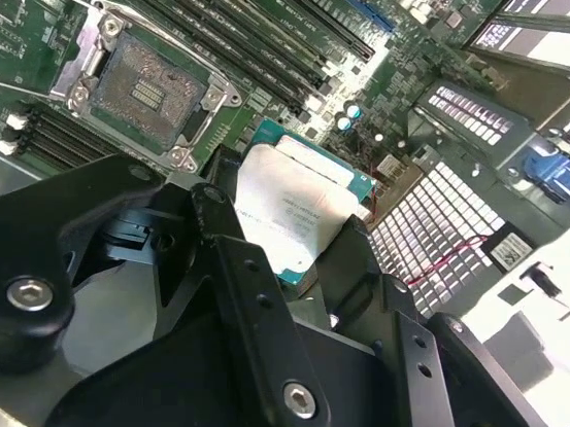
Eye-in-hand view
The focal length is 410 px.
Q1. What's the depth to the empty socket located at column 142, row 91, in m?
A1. 0.258 meters

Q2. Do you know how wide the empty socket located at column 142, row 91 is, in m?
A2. 0.058 meters

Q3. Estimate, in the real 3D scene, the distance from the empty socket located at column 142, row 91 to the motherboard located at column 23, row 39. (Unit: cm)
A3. 7.6 centimeters

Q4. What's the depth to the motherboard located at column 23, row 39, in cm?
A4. 24.5 centimeters

